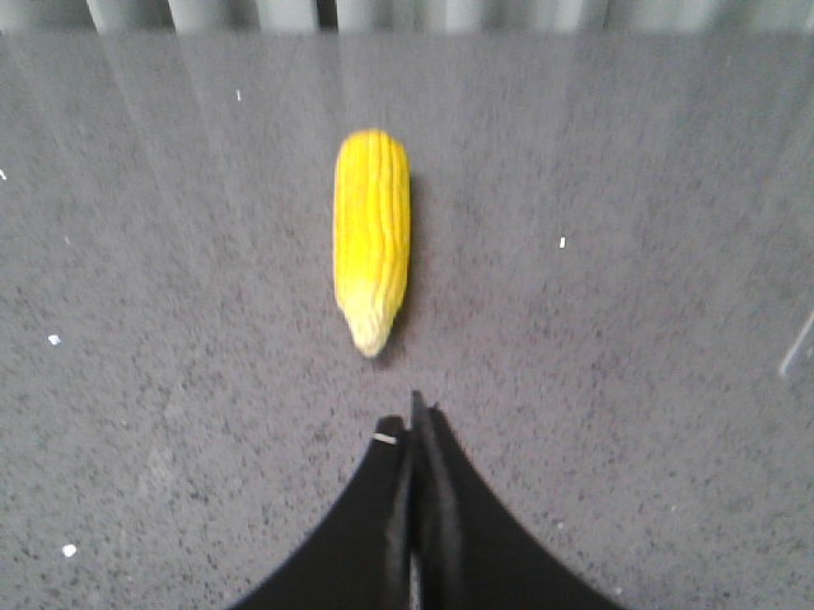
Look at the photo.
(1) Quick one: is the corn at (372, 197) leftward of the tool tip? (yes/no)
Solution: Yes.
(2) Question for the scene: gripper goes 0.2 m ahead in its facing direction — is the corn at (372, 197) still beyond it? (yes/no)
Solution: Yes.
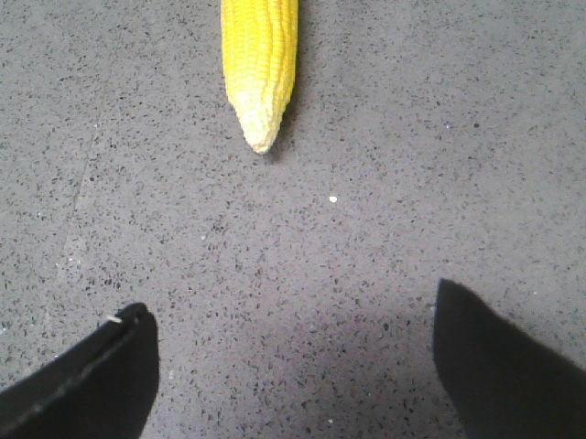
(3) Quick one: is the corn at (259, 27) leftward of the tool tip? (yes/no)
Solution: Yes.
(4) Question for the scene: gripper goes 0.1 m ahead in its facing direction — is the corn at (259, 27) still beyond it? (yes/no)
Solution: Yes.
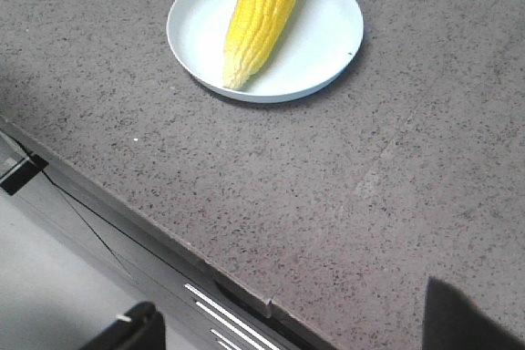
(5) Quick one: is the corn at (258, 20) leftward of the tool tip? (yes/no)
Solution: Yes.
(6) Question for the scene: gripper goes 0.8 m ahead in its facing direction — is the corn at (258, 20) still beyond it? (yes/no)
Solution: No.
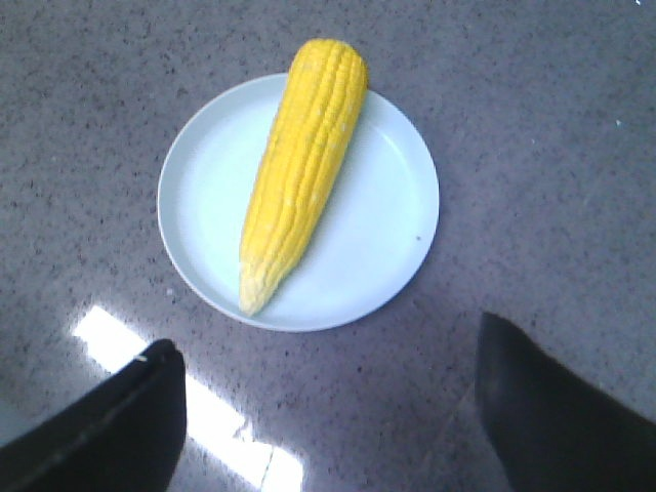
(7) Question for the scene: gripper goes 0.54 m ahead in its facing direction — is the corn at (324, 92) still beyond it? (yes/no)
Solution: No.
